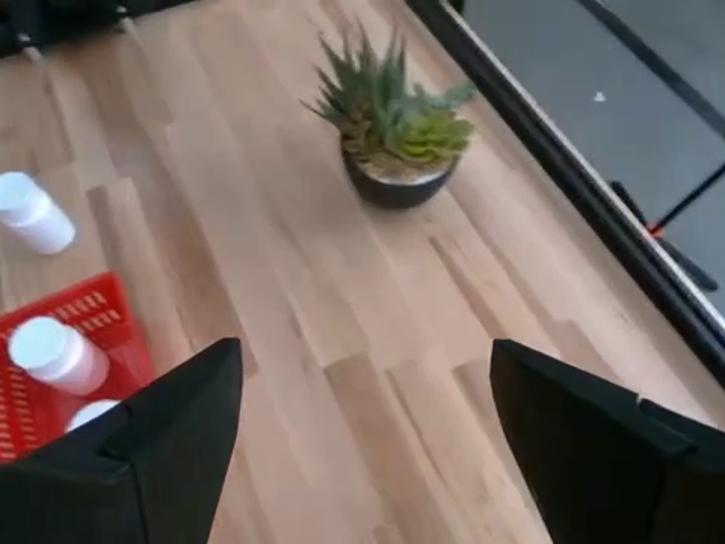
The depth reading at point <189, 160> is 47 centimetres.
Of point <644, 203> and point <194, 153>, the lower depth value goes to point <194, 153>.
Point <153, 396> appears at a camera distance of 7 centimetres.
